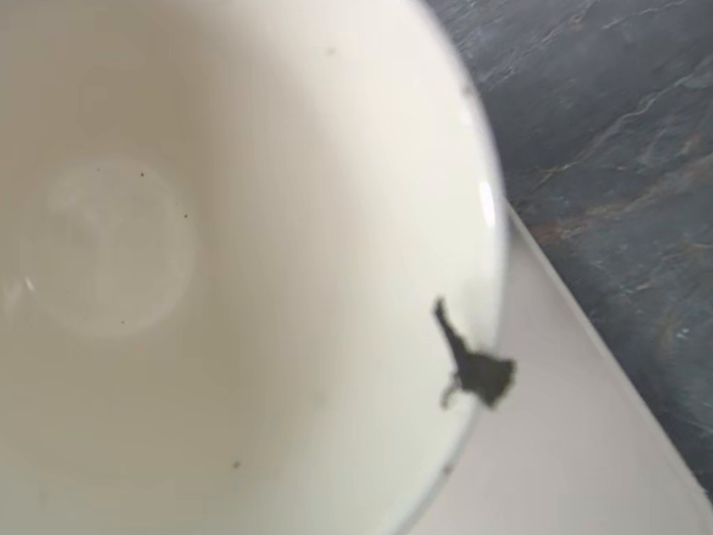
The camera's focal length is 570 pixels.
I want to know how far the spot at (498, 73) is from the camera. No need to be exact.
approx. 0.36 m
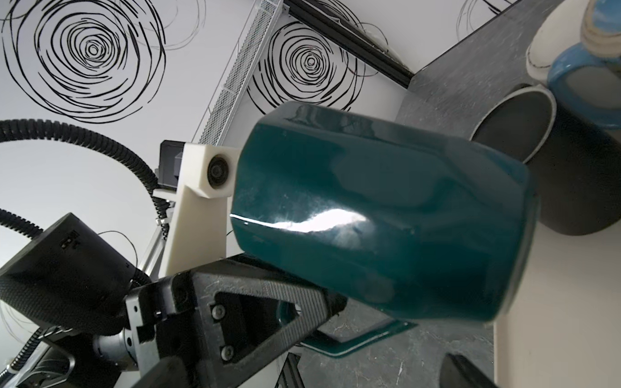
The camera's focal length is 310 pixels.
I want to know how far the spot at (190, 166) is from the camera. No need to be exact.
approx. 0.19 m
